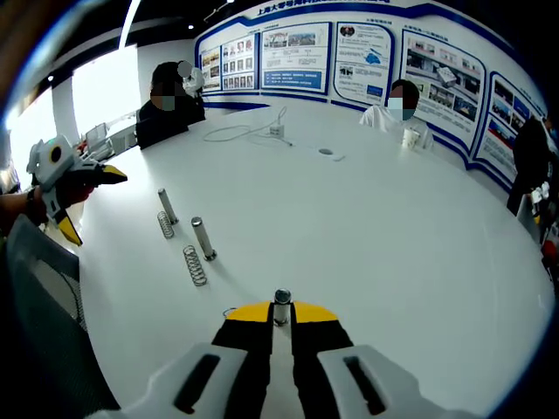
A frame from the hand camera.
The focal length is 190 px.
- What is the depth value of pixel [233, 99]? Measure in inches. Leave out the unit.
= 114.0
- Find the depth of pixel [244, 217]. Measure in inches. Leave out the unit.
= 10.1
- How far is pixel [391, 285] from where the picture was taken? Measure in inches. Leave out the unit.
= 7.0
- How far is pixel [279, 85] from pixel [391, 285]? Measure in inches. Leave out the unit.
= 109.9
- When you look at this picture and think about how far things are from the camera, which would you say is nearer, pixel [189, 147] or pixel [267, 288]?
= pixel [267, 288]
